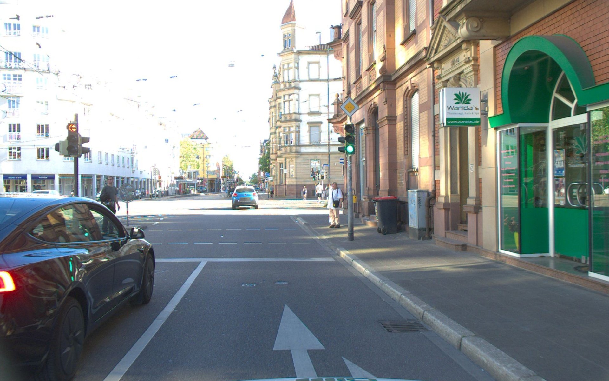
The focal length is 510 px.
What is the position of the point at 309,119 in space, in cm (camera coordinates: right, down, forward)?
(4, -815, 6499)

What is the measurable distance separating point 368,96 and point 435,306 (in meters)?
13.8

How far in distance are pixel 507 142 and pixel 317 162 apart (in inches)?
2415

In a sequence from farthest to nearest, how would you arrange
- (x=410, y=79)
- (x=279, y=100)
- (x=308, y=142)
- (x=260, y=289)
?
(x=279, y=100), (x=308, y=142), (x=410, y=79), (x=260, y=289)

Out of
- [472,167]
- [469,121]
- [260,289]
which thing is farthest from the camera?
[472,167]

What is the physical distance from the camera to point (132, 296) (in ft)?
20.8

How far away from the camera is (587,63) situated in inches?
277

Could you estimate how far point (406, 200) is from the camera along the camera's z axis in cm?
1562

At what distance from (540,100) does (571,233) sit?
224 cm

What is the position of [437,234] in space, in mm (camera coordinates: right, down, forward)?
(3293, 1160, 13184)

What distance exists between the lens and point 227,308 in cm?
679

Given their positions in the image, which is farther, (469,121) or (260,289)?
(469,121)

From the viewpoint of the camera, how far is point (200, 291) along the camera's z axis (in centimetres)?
782

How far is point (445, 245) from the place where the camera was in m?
11.9

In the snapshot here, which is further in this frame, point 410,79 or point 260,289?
point 410,79

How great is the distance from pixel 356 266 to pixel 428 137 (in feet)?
16.8

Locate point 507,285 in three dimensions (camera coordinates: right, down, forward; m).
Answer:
(2.89, 1.37, 7.46)

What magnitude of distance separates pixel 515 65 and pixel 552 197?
2.29 meters

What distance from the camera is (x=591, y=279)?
702 centimetres

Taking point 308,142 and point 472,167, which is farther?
point 308,142

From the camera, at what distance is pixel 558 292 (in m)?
6.91

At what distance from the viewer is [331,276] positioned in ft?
30.1

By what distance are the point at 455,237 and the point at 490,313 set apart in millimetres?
5987
